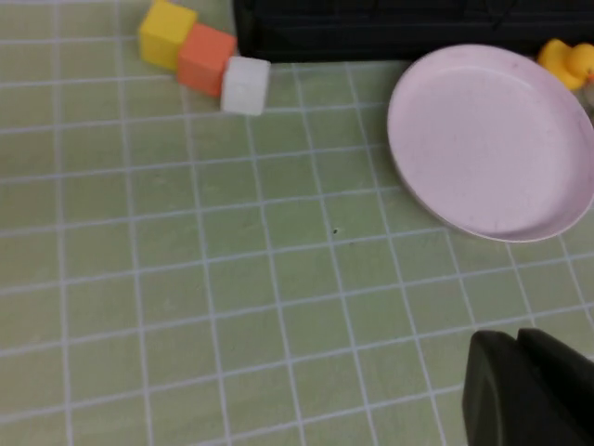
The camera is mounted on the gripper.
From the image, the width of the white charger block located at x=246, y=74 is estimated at 3.4 cm.
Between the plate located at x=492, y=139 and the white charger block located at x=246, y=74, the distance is 22.1 cm.
